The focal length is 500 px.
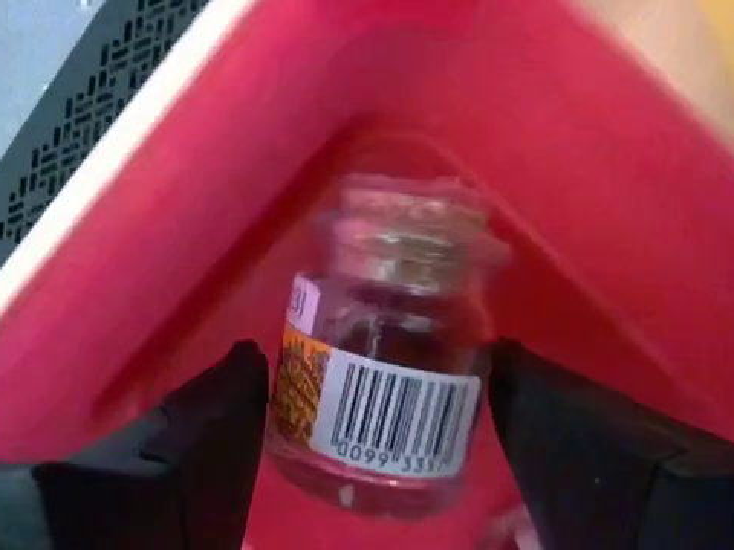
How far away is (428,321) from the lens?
0.296 feet

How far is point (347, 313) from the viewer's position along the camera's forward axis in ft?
0.293

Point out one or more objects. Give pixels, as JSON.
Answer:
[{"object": "small clear glass jar", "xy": [390, 375]}]

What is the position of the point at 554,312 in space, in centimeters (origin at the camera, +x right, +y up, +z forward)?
(4.4, -0.9, 12.1)

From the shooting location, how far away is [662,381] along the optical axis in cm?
12.2

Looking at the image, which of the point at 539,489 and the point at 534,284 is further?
the point at 534,284

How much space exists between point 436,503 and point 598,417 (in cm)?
3.6

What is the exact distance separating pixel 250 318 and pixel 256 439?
0.038m

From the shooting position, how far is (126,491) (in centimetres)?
4.5

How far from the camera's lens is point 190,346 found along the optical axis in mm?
121

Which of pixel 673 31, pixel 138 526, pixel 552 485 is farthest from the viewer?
pixel 673 31

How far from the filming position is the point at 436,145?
0.115 meters

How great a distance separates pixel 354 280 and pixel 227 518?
1.76 inches

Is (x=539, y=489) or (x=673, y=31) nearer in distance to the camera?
(x=539, y=489)

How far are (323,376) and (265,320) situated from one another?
38 mm

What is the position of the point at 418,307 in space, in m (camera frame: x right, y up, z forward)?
(0.009, -0.006, 0.090)

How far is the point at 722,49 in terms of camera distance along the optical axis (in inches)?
4.57

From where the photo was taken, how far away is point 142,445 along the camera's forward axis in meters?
0.059
